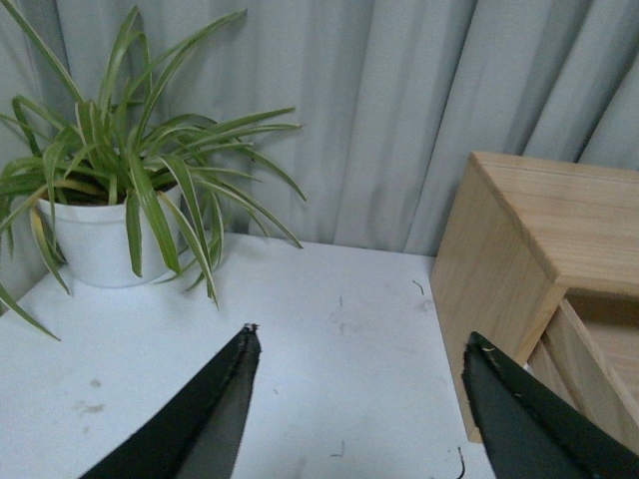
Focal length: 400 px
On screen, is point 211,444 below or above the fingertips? Below
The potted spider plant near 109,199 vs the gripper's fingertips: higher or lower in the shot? Higher
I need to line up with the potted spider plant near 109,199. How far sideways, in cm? Left 24 cm
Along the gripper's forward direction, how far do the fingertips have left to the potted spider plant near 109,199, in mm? 323 mm
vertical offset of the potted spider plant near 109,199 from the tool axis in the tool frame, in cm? Down 10 cm
